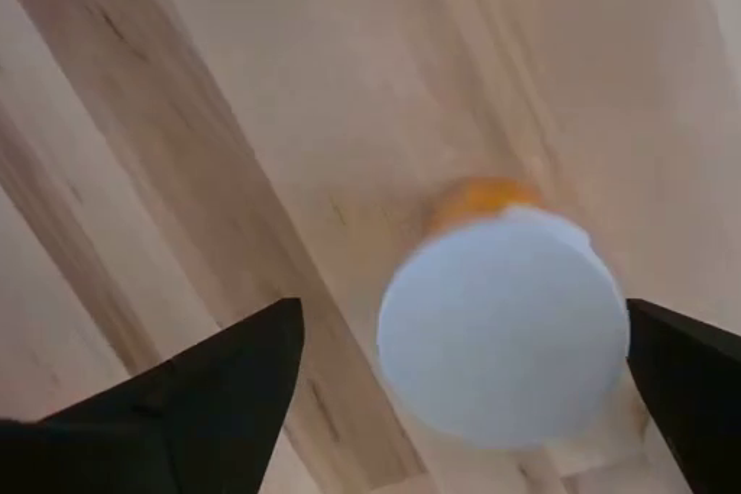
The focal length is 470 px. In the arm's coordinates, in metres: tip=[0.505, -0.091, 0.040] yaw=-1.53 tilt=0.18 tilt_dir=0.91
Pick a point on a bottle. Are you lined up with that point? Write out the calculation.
Bottle: pixel (504, 322)
Where the gripper would land: (467, 316)
Error right in the picture ≈ 0.007 m
Error up in the picture ≈ 0.010 m
Picture right, in the arm's axes = (cos(yaw), sin(yaw)) = (cos(-1.53), sin(-1.53)) = (0.041, -0.999)
Picture up, in the arm's axes = (-sin(yaw), cos(yaw)) = (0.999, 0.041)
Move = error right × picture right + error up × picture up = 0.007 × (0.041, -0.999) + 0.010 × (0.999, 0.041) = (0.010, -0.007) m
Goal = tip + move = (0.505, -0.091) + (0.010, -0.007) = (0.515, -0.098) m
Length of the move = √(0.010² + (-0.007)²) = 0.012 m
Lined up (within 0.02 m)? 0.012 < 0.02, so yes
